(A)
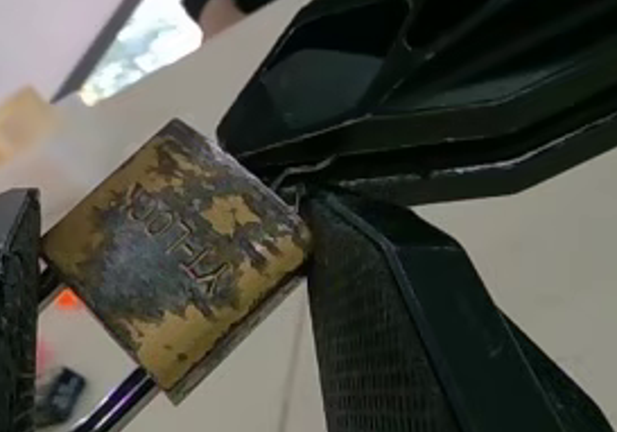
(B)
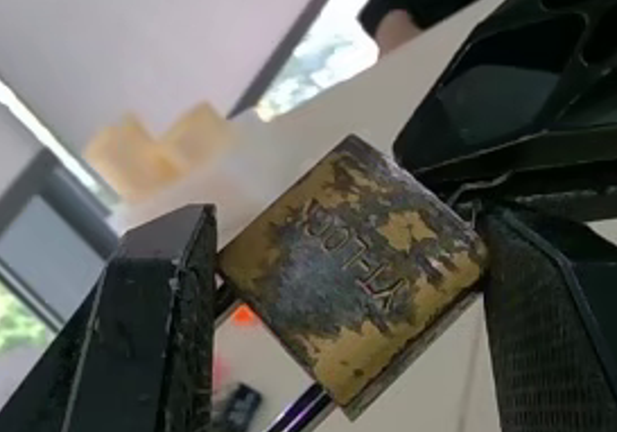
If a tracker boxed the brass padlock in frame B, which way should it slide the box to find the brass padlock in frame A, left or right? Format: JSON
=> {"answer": "left"}
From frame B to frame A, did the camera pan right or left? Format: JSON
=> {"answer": "right"}
